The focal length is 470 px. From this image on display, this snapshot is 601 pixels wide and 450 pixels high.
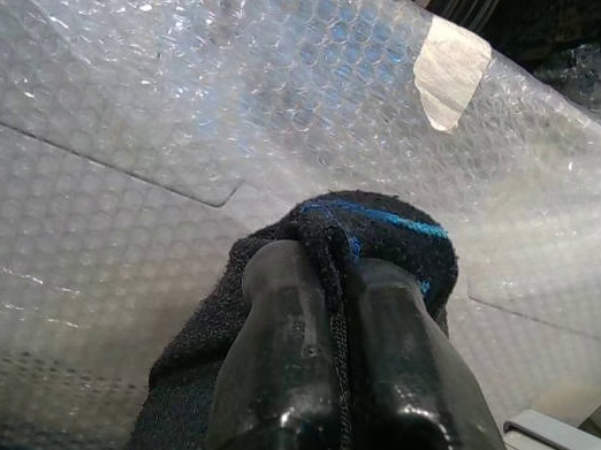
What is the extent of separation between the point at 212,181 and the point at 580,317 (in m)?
0.238

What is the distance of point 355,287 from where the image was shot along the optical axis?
7.7 centimetres

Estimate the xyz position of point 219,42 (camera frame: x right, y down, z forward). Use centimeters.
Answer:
(-3.1, -7.0, 17.5)

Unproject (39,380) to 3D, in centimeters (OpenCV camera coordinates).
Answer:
(-12.6, 7.5, 22.2)

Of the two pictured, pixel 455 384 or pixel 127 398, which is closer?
pixel 455 384

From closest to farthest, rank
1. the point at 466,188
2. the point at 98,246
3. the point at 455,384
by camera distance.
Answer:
the point at 455,384
the point at 98,246
the point at 466,188

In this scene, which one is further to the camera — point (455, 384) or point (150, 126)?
point (150, 126)

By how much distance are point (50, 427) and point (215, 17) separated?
0.715 ft

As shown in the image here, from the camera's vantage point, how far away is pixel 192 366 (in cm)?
11.1

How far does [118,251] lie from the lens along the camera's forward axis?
19.5cm

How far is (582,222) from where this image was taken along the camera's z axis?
26.3 centimetres

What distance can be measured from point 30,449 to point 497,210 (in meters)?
0.274

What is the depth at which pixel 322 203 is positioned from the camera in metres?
0.105

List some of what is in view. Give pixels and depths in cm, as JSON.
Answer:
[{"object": "black sock", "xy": [369, 231], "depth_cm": 9.5}]

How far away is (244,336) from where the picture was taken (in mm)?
67

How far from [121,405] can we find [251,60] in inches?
7.16

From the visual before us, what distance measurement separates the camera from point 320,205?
0.103 m

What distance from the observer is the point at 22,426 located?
23.6cm
